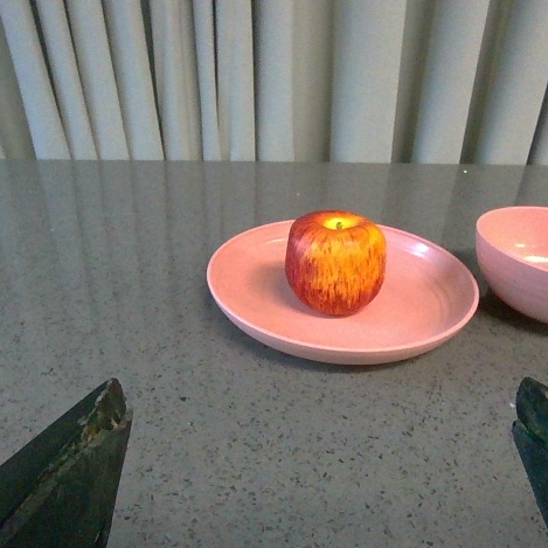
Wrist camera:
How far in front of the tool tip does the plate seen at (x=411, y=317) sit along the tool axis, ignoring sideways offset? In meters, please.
~0.201 m

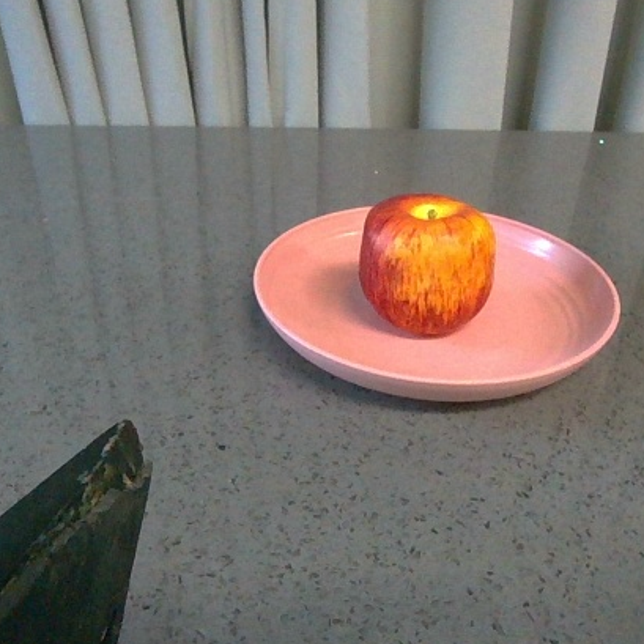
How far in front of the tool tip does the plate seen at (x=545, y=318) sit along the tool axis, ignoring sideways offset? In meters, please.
~0.218 m

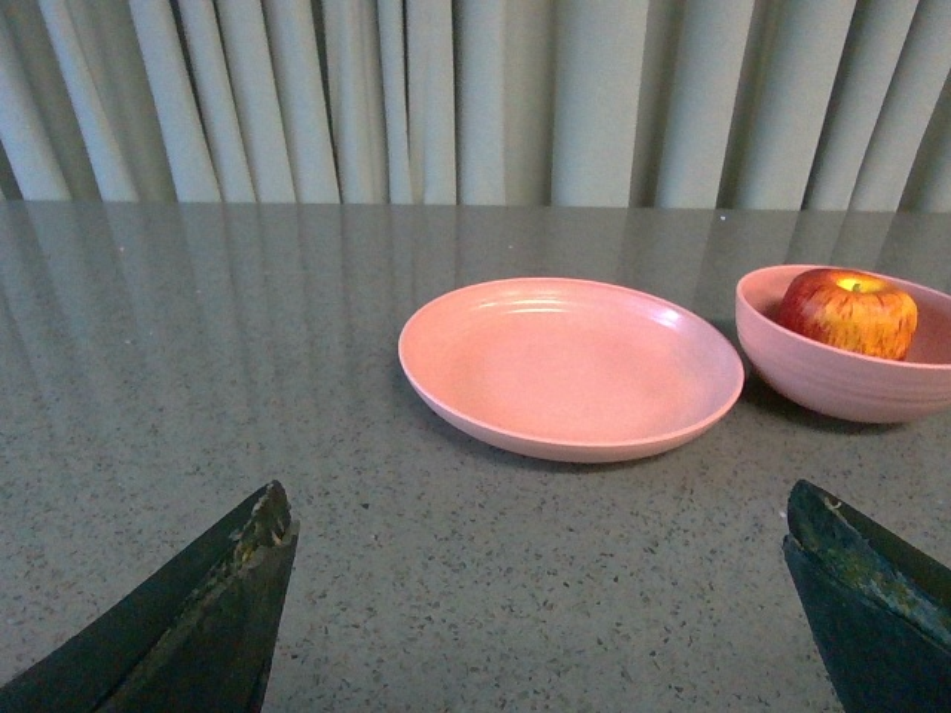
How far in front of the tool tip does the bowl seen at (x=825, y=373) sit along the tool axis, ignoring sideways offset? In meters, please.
~0.175 m

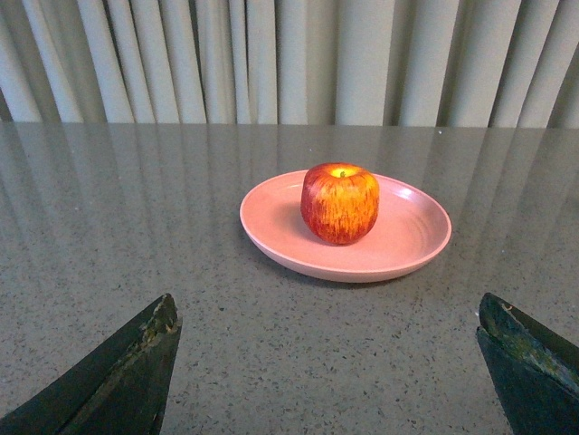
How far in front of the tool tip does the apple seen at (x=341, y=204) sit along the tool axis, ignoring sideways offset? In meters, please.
~0.187 m

